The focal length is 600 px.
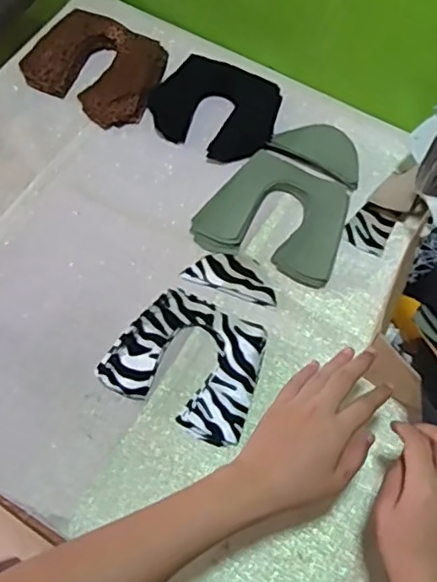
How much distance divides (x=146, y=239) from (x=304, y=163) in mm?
206

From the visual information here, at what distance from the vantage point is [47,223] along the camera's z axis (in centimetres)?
72.2

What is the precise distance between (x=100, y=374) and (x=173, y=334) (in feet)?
0.28

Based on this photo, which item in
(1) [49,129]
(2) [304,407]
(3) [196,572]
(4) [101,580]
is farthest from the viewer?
(1) [49,129]

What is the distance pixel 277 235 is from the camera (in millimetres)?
686

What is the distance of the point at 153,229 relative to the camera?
70.1 centimetres

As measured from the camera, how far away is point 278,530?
567 millimetres

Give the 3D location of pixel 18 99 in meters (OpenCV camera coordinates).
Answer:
(-0.253, -0.244, 0.776)

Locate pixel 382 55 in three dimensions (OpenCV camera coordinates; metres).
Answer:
(0.179, -0.257, 0.643)

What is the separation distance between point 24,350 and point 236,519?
343 millimetres

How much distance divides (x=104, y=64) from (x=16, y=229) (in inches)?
9.86

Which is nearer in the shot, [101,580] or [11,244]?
[101,580]

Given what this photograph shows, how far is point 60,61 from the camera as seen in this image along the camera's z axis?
0.79 metres

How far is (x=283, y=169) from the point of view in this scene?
69.7cm

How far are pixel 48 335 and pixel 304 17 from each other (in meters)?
0.46

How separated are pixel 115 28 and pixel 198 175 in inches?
10.15

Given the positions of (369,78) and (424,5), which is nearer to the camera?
(424,5)

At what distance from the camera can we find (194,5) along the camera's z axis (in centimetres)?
80.5

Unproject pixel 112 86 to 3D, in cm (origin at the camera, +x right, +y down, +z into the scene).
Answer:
(-13.6, -26.4, 77.8)

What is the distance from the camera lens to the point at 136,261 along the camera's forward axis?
684 millimetres

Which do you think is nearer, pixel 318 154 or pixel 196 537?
pixel 196 537

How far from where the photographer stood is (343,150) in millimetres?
718

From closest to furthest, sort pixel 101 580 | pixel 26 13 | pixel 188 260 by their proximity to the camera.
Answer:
pixel 101 580 < pixel 188 260 < pixel 26 13
